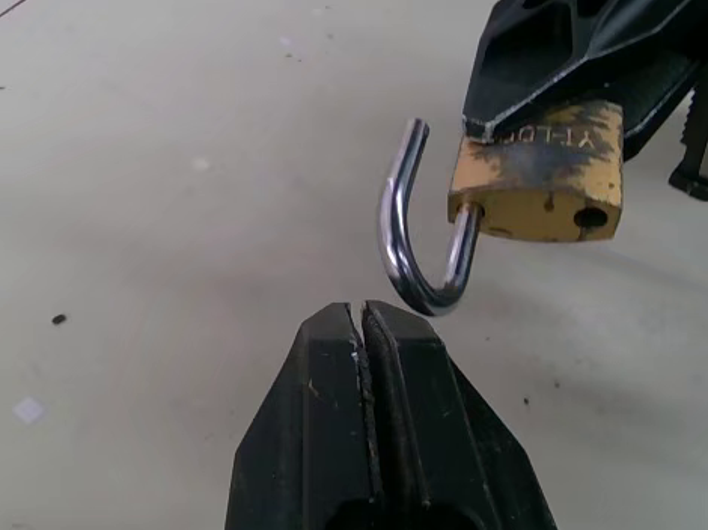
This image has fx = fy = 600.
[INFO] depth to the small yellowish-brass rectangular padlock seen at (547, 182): 8.7 cm.
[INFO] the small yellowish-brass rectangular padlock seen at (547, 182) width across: 2.4 cm.
